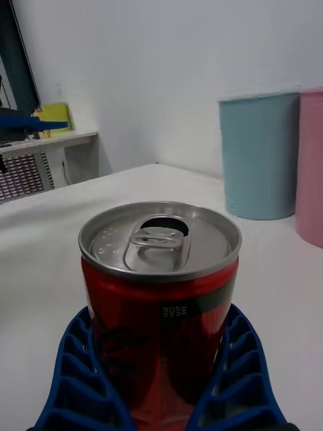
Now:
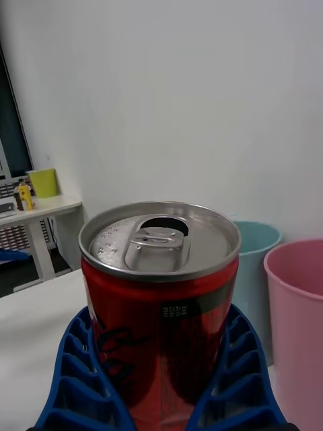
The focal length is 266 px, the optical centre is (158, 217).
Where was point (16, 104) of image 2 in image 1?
[21, 37]
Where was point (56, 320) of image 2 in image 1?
[87, 204]
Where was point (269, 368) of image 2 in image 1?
[288, 219]
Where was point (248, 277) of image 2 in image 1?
[279, 121]
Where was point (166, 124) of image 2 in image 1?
[196, 12]
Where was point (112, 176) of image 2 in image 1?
[131, 91]
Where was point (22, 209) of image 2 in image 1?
[38, 137]
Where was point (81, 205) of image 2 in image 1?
[96, 134]
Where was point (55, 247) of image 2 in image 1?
hidden
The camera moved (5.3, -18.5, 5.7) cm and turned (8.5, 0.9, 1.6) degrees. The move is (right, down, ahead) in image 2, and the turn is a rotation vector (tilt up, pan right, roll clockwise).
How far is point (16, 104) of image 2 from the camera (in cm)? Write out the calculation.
In image 1: (21, 37)
Lens distortion: too large to triangulate
Depth by eye: about 314.5 cm
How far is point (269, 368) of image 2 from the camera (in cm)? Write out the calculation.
In image 1: (288, 219)
Lens distortion: small
Without the rotation = (288, 219) rotated by (-8.5, -0.9, -1.6) degrees = (285, 255)
Disparity in y = 255 - 368 = -113 px
Pixels from centre = 255 - 217 = 38 px
Depth = (focal length * move down - pixels from centre * move ahead) / disparity = (266 * (-18.5) - 38 * 5.7) / (-113) = (-4921 - 216.6) / (-113) = -5137.6 / (-113) = 45.5 cm
